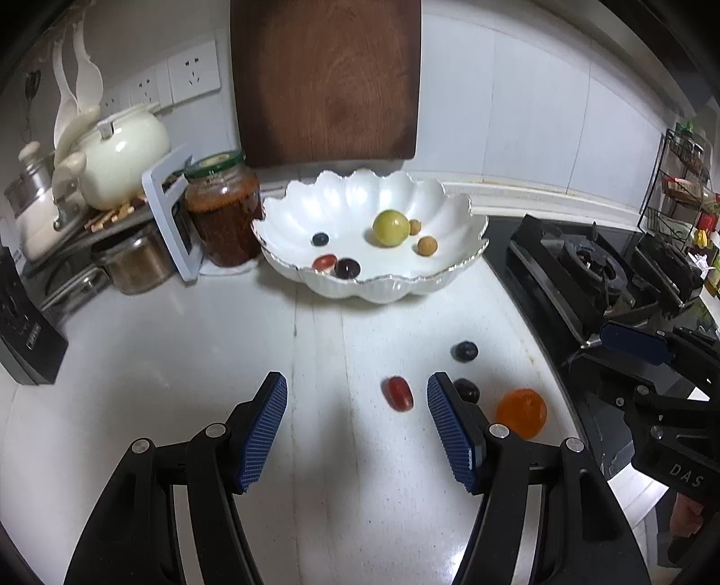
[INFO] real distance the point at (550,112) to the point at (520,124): 85 millimetres
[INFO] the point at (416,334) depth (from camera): 272 millimetres
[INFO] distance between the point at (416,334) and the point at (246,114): 378 millimetres
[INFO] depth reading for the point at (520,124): 366 millimetres
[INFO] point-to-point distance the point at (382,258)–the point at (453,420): 278 millimetres
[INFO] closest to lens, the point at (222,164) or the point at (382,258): The point at (222,164)
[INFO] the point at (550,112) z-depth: 338 millimetres
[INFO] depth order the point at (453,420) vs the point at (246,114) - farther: The point at (246,114)
